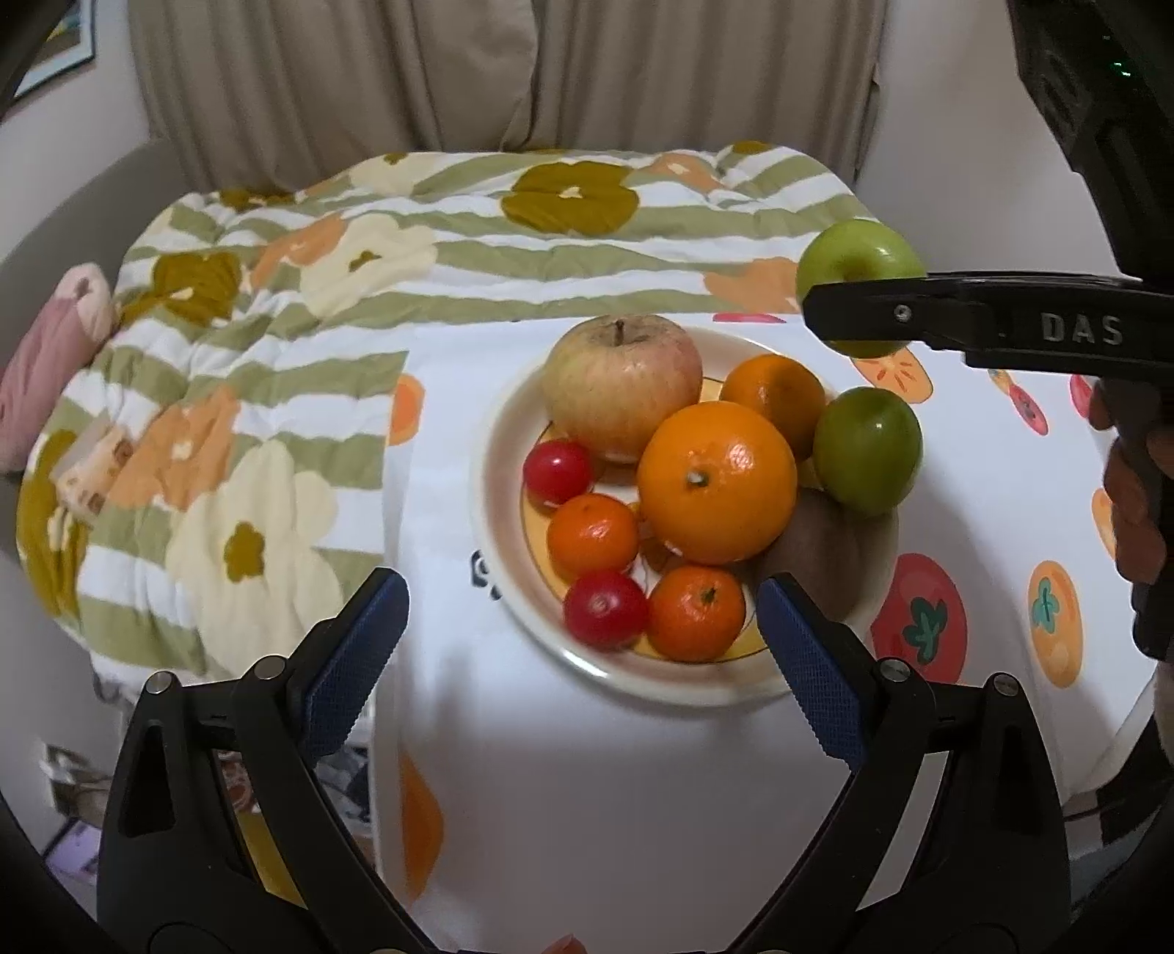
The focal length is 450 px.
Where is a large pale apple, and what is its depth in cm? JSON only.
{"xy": [622, 382], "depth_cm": 17.3}
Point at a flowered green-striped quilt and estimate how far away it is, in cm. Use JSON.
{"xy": [294, 331], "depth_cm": 58.6}
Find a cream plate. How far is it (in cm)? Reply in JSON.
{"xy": [500, 470], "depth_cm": 19.8}
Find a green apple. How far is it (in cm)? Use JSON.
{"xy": [870, 448], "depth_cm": 15.3}
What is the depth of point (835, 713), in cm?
6.7
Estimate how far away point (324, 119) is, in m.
0.823
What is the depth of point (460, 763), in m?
0.141
